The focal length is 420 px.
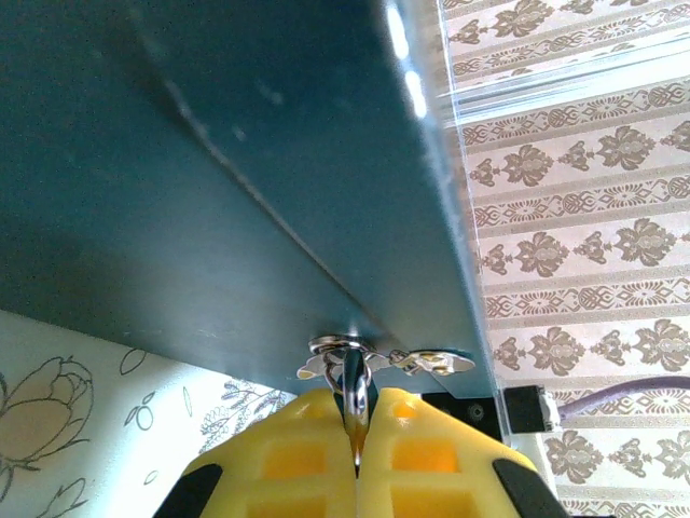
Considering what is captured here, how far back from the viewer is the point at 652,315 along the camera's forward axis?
56.6 cm

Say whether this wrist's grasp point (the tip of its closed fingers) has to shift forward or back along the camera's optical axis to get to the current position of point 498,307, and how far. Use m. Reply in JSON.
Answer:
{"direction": "forward", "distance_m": 0.538}

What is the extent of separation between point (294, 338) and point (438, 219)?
0.051 m

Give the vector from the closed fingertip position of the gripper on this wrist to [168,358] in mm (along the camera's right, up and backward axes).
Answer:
(-48, 9, -12)

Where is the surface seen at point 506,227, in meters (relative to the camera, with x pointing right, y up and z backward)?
(0.243, 0.050, -0.648)

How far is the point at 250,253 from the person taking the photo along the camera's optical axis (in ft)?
0.181

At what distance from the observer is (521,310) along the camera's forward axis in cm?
62.1

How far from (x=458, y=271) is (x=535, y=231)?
633 mm

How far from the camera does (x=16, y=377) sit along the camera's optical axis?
0.072 m

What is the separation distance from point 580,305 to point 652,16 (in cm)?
38.9

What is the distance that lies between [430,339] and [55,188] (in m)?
0.071

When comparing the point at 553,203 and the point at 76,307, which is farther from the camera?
the point at 553,203

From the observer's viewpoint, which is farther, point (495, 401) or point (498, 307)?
point (498, 307)

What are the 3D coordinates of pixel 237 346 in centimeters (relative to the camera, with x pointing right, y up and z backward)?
(-2.5, -2.0, -9.6)

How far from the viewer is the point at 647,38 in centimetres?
57.8

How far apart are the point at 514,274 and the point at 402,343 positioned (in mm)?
591

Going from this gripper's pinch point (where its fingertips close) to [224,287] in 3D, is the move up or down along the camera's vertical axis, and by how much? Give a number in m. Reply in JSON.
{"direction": "up", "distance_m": 0.030}

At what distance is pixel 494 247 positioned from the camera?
64.9 centimetres

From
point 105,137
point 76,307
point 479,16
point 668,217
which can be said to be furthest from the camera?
point 668,217

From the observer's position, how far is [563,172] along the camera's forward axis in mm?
633

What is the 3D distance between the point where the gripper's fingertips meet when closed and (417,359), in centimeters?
1.9

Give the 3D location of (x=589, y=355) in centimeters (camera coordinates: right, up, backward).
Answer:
(33.6, -13.4, -58.3)

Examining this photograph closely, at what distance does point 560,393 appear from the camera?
1.922 feet

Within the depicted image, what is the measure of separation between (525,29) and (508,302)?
375 millimetres

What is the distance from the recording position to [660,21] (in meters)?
0.546

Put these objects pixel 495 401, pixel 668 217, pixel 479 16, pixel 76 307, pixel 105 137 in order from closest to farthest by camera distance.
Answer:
pixel 105 137, pixel 76 307, pixel 495 401, pixel 479 16, pixel 668 217
